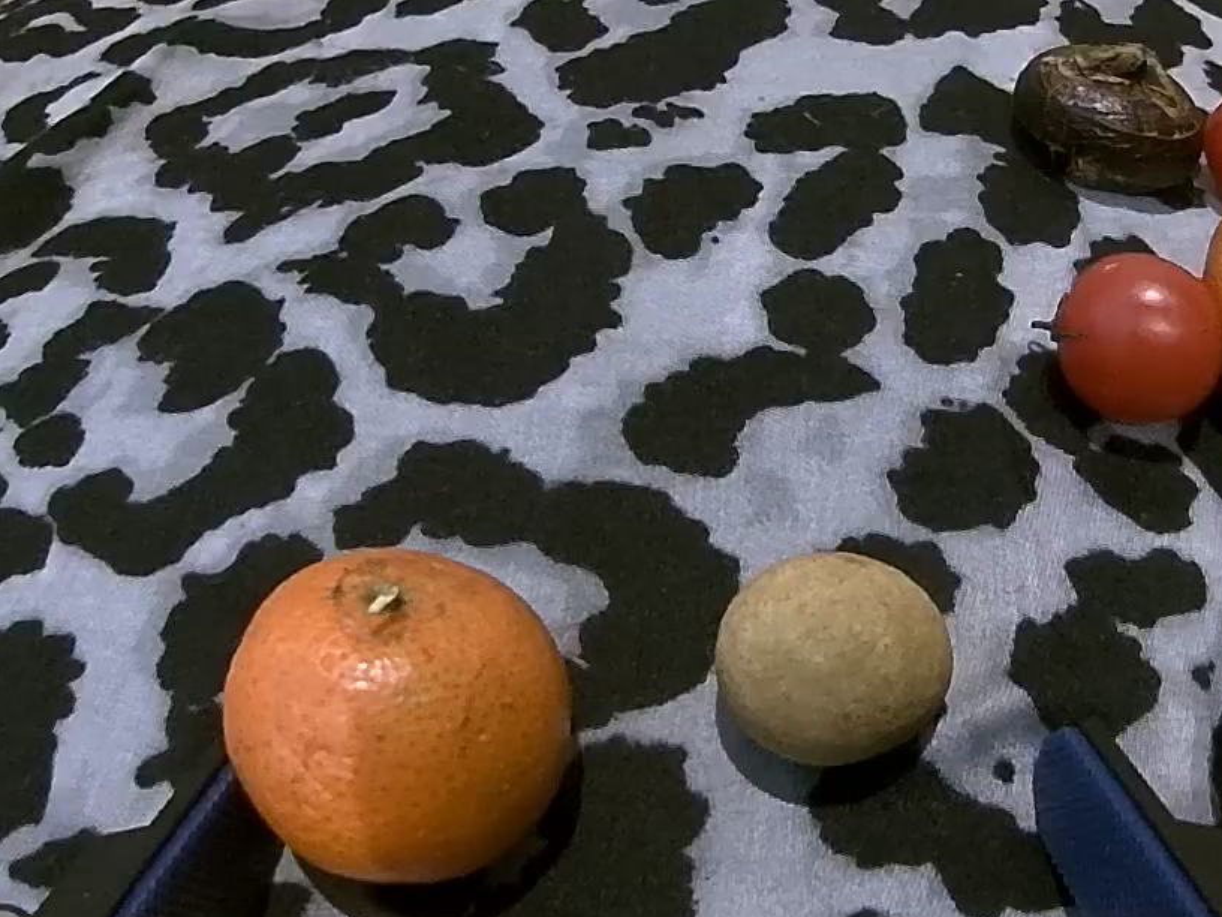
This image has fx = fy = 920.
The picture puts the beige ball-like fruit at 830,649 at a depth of 98 mm.
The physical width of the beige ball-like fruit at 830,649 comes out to 27 mm.
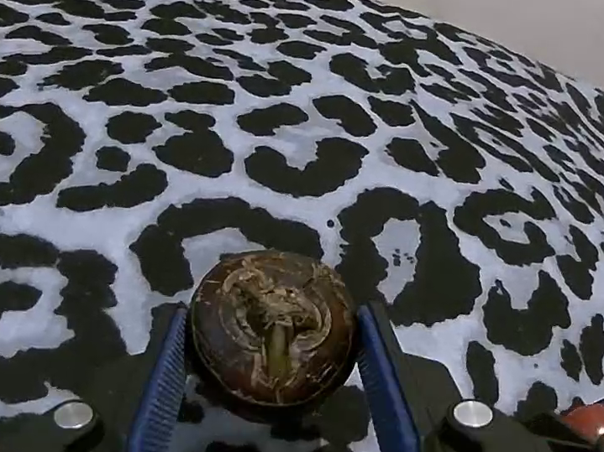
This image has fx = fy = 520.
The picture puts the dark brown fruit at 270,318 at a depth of 107 mm.
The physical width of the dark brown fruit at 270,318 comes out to 36 mm.
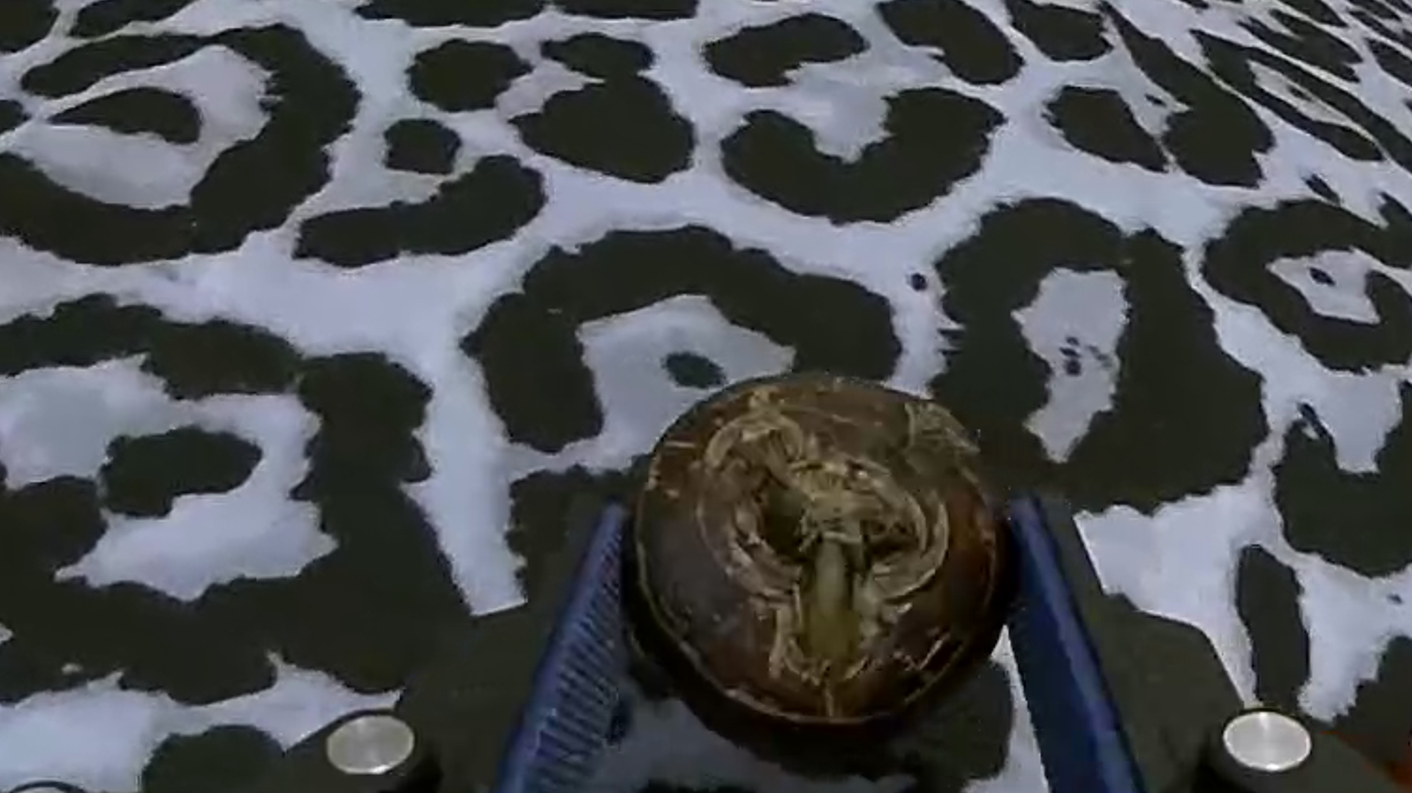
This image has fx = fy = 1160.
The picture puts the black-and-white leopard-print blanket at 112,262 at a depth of 171 mm.
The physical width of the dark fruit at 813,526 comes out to 36 mm.
